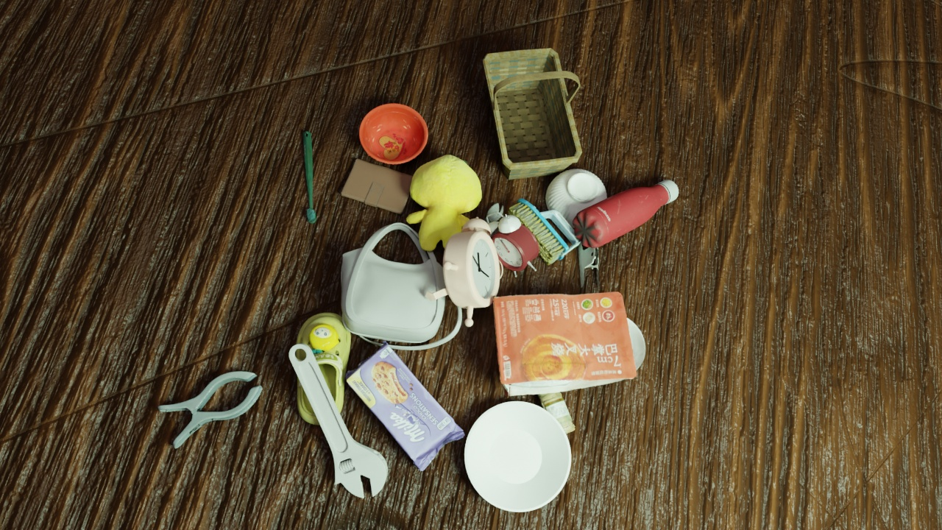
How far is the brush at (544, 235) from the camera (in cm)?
125.6
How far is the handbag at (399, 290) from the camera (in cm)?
119.5
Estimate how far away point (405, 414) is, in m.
1.097
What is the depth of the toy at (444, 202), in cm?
123.7
